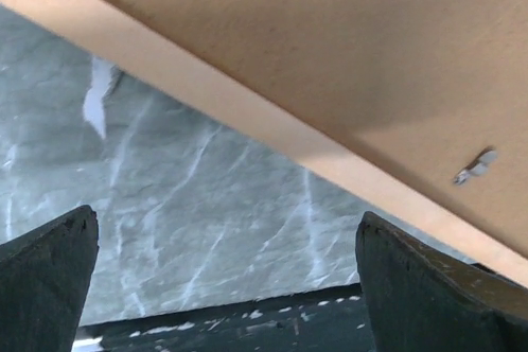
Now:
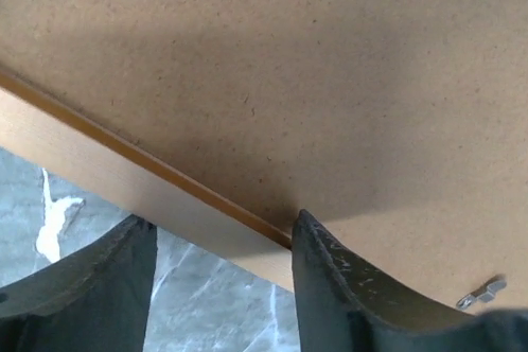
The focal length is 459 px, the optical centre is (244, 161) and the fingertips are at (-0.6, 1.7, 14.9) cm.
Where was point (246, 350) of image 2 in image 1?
[281, 230]
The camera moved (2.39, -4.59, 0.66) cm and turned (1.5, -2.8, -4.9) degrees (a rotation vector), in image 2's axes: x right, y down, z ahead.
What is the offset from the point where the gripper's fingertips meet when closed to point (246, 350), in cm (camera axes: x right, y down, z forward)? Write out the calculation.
Match in image 1: (281, 230)
Lens distortion: small
With the camera's turn undone = (281, 230) rotated by (-1.5, 2.8, 4.9) degrees = (297, 247)
Disparity in y = 247 − 350 = -103 px
Pixels from centre = 247 − 161 = 86 px
Depth = (focal length × move down − pixels from centre × move ahead) / disparity = (459 × (-4.59) − 86 × 0.66) / (-103) = (-2106.81 − 56.76) / (-103) = -2163.57 / (-103) = 21.0 cm
Right of the camera = (x − centre x) × depth / focal length = (246 − 244) × 21.0 / 459 = 0.1 cm
Down from the camera = (y − centre y) × depth / focal length = (350 − 161) × 21.0 / 459 = 8.6 cm
From the fingertips = (right, down, depth) − fingertips = (0.1, 8.6, 21.0) − (-0.6, 1.7, 14.9) = (0.7, 6.9, 6.1) cm
Between the fingers? no
